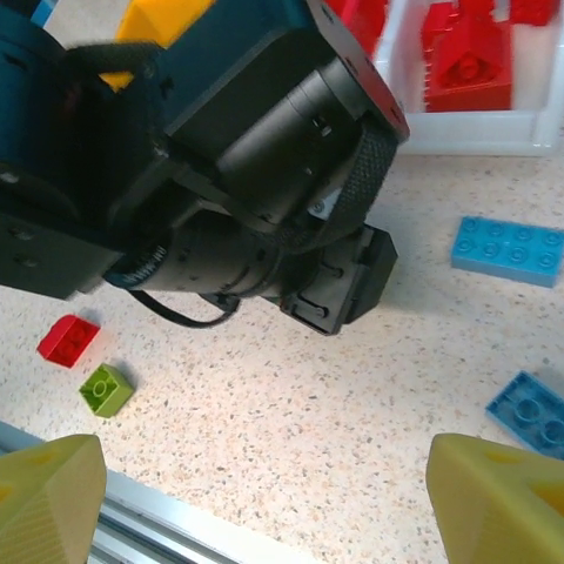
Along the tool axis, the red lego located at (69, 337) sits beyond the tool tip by 28 centimeters.
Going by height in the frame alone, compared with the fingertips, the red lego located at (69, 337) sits higher.
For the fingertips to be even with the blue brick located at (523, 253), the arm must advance 20 centimeters.
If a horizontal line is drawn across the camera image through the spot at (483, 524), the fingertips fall above it.
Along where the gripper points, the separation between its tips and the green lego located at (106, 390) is 23 centimeters.
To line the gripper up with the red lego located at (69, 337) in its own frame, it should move 17 centimeters left and 15 centimeters down.
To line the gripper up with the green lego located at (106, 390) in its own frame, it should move 13 centimeters left and 17 centimeters down.
